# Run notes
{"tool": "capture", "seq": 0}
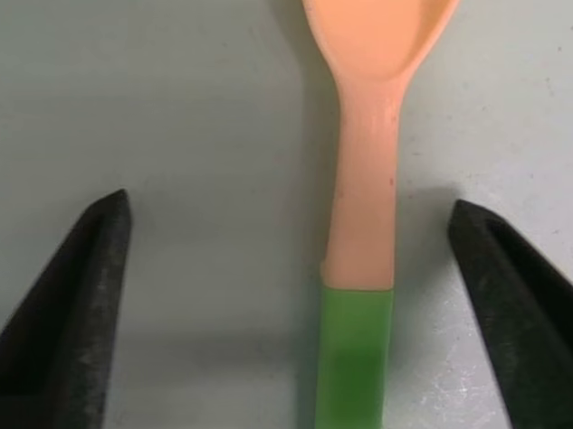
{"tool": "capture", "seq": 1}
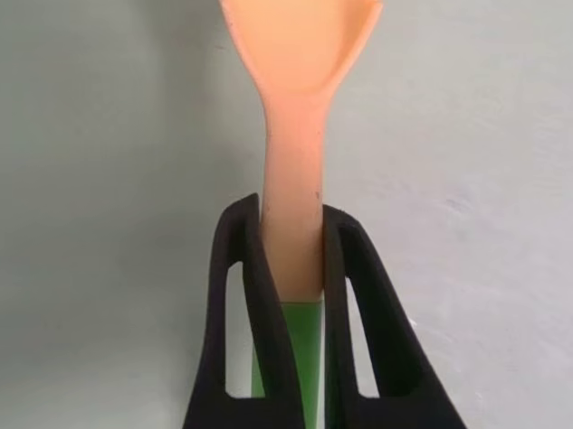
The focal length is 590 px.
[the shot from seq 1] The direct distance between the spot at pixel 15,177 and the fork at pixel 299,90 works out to 7.7 cm.
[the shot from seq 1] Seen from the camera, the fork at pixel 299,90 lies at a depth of 14.6 cm.
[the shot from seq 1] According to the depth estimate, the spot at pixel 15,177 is 14.8 cm from the camera.
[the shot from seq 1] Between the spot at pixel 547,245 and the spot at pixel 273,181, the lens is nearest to the spot at pixel 273,181.
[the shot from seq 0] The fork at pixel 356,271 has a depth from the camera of 11.5 cm.
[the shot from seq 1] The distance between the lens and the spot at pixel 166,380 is 16.0 cm.
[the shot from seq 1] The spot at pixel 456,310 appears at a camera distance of 17.1 cm.
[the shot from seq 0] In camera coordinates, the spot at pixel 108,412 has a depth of 12.8 cm.
